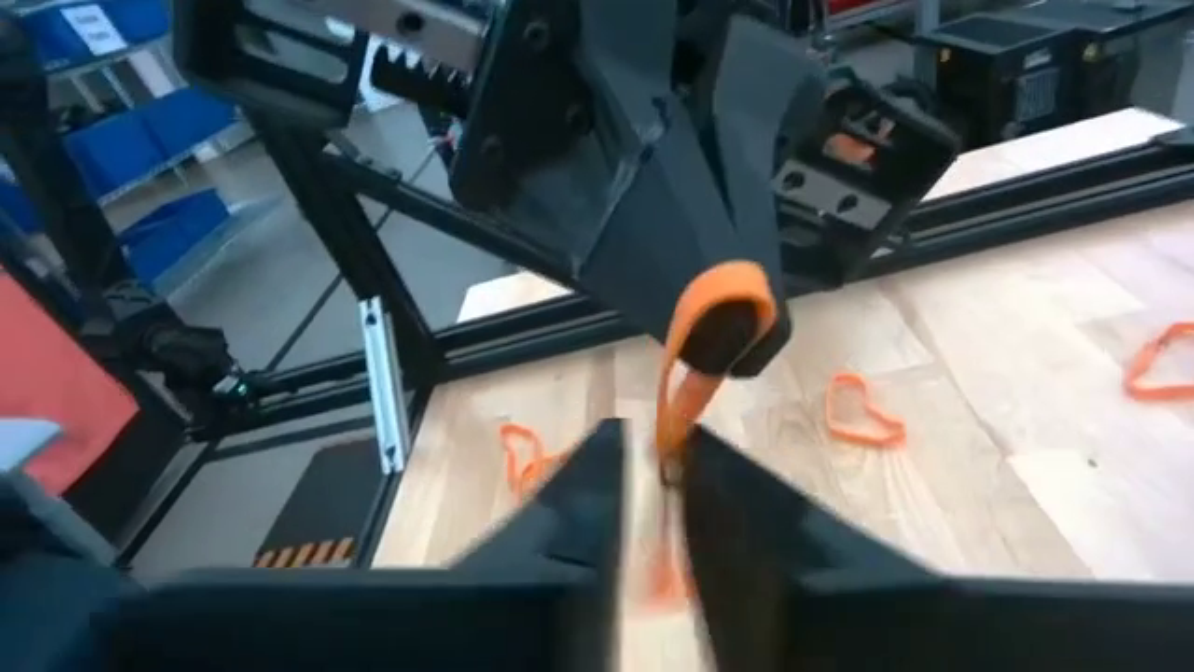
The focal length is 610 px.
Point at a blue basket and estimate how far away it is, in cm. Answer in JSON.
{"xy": [159, 239], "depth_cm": 331.2}
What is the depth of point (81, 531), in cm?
109.6
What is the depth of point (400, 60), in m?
0.136
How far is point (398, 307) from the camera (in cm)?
54.7
